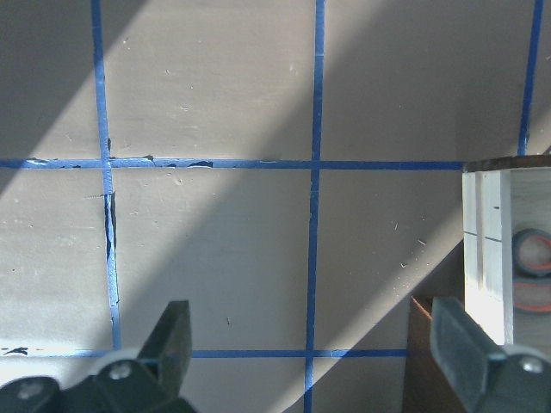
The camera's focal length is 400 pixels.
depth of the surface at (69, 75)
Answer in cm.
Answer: 44 centimeters
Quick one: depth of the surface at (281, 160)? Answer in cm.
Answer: 46 centimeters
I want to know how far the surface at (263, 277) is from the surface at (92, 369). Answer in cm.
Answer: 24 centimeters
